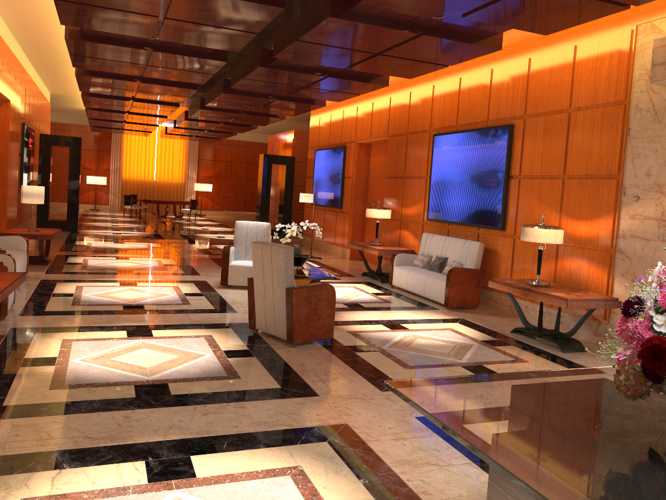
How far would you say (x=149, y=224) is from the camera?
19.4 meters

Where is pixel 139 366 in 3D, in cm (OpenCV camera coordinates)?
(-154, 112, 460)

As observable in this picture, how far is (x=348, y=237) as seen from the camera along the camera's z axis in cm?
1299

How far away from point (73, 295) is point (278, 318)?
316cm

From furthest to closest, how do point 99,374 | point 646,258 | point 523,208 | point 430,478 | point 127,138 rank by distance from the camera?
point 127,138 → point 523,208 → point 646,258 → point 99,374 → point 430,478

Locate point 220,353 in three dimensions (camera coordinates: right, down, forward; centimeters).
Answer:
(-99, 112, 510)

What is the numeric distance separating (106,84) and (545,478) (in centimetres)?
1138

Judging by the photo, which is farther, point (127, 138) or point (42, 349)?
point (127, 138)

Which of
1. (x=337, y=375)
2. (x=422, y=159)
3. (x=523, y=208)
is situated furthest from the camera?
(x=422, y=159)

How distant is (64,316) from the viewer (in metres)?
6.09

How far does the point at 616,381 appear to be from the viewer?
1.90 meters

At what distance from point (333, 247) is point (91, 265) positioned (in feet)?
19.2

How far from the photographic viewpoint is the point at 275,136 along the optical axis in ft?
70.2

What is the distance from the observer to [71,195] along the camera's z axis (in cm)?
1518

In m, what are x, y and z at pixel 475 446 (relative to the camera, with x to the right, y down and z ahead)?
(0.43, 0.67, 1.76)

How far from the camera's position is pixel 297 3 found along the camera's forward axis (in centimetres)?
829

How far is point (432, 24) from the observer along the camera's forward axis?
20.5ft

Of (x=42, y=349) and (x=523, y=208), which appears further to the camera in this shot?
(x=523, y=208)

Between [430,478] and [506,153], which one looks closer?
[430,478]

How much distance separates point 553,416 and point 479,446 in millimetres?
452

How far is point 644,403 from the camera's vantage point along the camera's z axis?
2.26 m

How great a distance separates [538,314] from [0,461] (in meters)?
6.15

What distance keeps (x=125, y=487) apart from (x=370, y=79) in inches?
300
